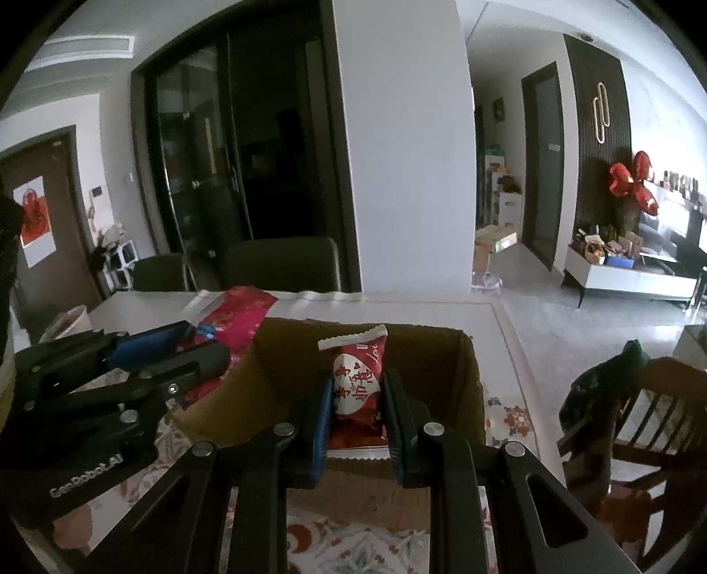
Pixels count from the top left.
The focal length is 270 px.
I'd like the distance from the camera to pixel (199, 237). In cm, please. About 165.5 cm from the camera.
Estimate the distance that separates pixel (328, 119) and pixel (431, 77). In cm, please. About 55.6 cm, straight-line.
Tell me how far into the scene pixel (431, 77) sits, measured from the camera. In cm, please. I'd estimate 86.5 cm.
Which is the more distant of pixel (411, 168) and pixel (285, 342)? Pixel (411, 168) is more distant.
